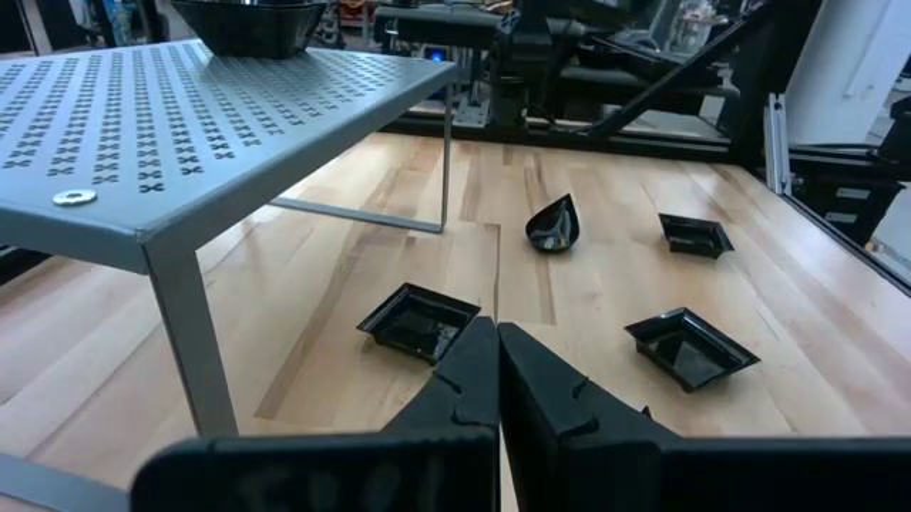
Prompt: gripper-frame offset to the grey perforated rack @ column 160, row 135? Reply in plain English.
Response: The grey perforated rack is 13.0 centimeters left, 4.0 centimeters up and 9.1 centimeters forward.

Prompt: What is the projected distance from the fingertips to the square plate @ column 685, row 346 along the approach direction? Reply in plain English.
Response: It's 18.6 centimeters.

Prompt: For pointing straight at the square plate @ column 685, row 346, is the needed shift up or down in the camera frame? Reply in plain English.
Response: Looks like down.

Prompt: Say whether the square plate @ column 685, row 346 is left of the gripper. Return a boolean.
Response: false

